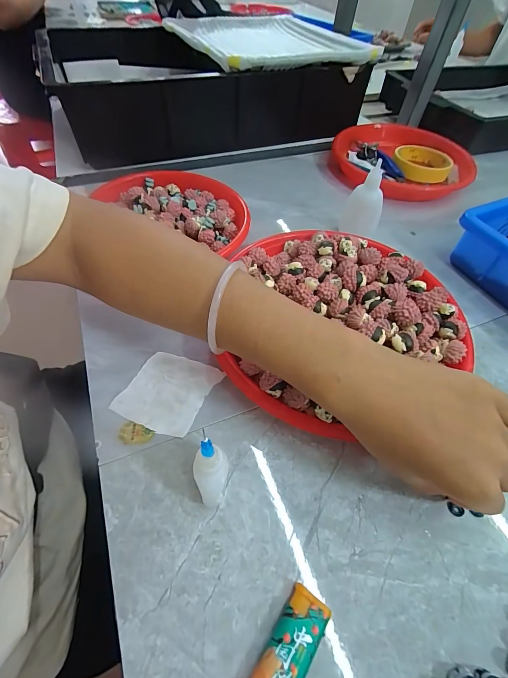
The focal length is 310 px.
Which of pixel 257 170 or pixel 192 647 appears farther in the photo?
pixel 257 170

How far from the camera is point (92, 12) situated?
126.2 cm

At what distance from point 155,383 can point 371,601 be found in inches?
8.30

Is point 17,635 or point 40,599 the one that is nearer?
point 17,635

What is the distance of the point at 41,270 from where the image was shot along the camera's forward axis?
197mm

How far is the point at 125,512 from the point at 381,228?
0.43 m

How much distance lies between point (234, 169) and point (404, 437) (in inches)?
18.92

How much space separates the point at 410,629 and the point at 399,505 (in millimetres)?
65

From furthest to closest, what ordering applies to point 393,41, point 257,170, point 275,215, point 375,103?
point 393,41, point 375,103, point 257,170, point 275,215

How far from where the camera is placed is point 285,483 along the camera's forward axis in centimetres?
22.1

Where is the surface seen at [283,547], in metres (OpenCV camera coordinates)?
(0.019, 0.135, 0.199)

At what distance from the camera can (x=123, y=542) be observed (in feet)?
0.65

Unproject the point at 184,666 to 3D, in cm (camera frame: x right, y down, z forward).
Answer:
(-3.8, 17.6, 16.6)

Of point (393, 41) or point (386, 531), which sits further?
point (393, 41)

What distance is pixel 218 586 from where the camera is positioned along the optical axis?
18.6 cm

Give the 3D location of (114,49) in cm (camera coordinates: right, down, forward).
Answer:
(-27.0, -55.9, 59.6)

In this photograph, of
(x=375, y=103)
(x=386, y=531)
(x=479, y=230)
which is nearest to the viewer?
(x=386, y=531)

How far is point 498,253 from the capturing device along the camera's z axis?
315 millimetres

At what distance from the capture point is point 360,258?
316mm

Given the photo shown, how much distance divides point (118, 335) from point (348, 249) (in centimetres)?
24.2

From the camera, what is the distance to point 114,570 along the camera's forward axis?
18.8 centimetres

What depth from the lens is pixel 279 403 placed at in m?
0.23

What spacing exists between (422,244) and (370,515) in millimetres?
339
